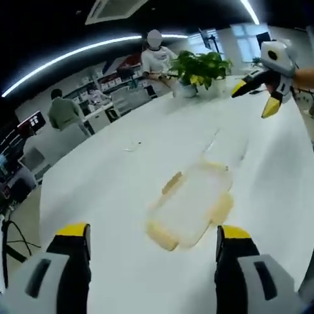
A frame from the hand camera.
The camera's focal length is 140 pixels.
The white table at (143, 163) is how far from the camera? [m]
approx. 0.407 m
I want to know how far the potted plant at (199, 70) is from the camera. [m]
approx. 0.630 m
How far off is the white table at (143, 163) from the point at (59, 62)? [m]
approx. 4.982 m
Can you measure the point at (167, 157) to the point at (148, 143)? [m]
approx. 0.136 m
